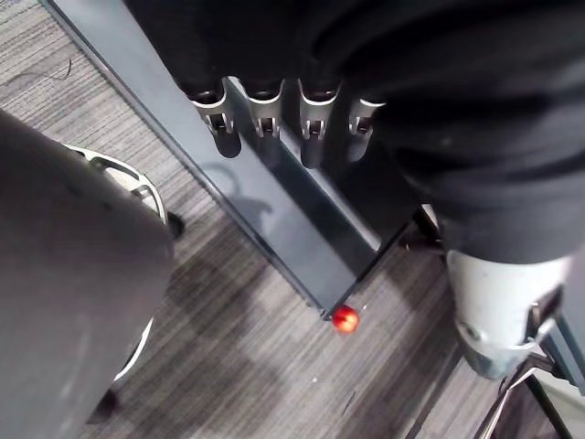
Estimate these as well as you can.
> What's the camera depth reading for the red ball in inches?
23.4 inches
